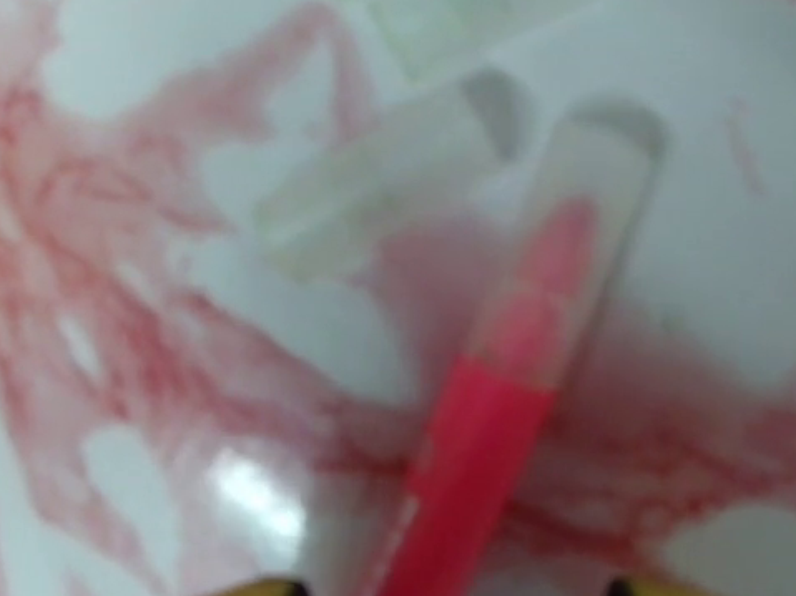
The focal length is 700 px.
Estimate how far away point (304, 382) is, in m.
0.109
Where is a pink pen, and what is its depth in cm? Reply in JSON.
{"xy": [585, 196], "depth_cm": 10.4}
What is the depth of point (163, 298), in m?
0.112
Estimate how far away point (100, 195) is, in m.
0.114
